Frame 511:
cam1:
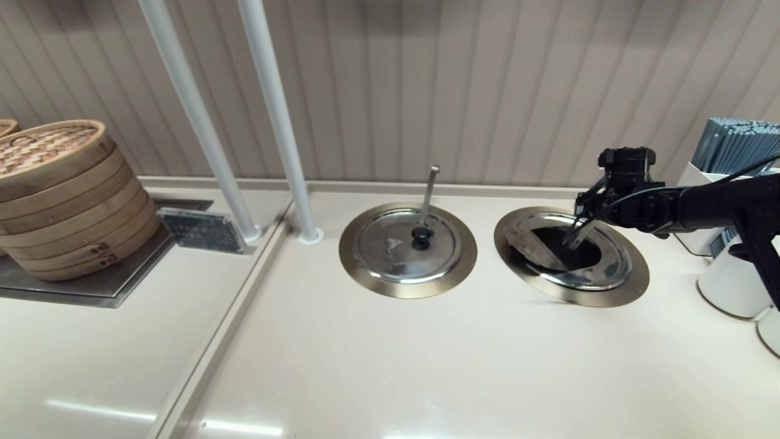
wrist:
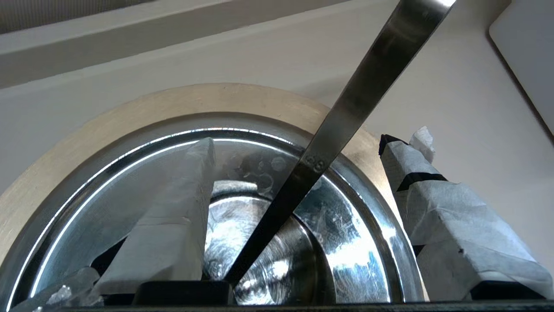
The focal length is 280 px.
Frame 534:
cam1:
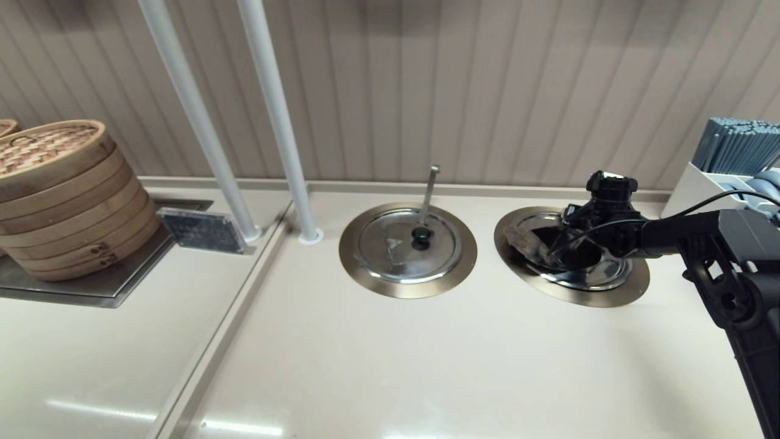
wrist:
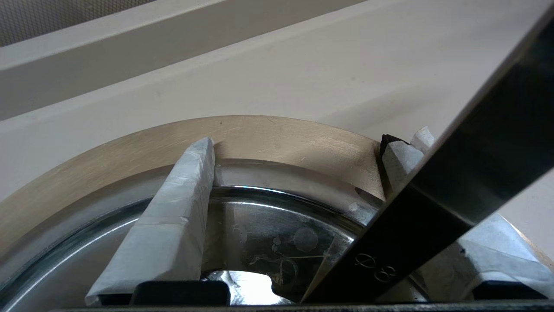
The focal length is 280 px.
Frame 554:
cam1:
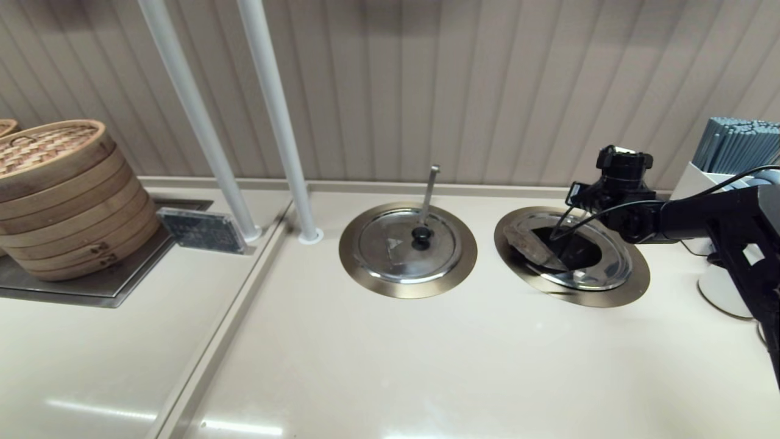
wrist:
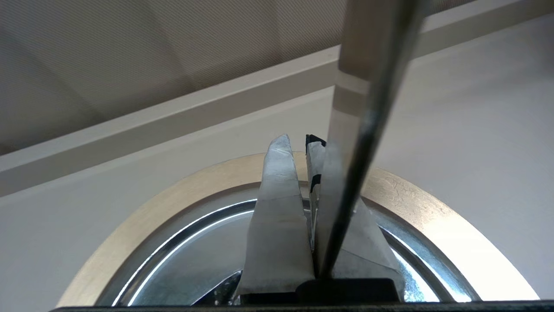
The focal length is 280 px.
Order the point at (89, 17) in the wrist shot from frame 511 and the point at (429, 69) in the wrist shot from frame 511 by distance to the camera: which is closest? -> point at (89, 17) in the wrist shot from frame 511
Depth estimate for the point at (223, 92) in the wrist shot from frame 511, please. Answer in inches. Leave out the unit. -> 8
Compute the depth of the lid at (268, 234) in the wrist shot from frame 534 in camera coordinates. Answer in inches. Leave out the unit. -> 5
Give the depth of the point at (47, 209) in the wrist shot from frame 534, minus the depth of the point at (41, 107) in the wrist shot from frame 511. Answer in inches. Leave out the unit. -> -3
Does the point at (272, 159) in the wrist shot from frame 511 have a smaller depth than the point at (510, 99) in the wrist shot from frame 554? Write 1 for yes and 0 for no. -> 1
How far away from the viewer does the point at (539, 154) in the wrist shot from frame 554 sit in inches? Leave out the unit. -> 8
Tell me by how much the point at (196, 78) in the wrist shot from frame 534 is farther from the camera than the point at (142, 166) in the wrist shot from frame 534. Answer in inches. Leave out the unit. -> 1
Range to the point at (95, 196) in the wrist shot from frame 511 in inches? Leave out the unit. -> 7
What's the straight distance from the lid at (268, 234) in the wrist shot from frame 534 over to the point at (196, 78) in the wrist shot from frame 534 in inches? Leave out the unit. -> 4
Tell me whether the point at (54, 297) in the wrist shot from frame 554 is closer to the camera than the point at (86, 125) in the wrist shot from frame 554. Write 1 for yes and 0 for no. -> 1
